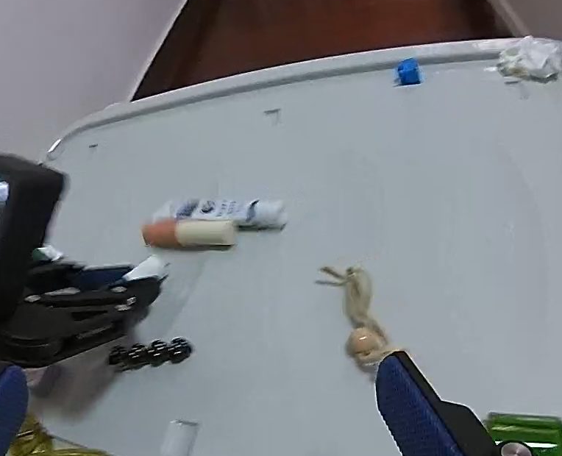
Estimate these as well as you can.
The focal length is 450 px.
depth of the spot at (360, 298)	267 millimetres
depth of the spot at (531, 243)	252 millimetres
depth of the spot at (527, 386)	202 millimetres
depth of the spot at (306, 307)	277 millimetres
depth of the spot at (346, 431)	220 millimetres
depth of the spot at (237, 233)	334 millimetres
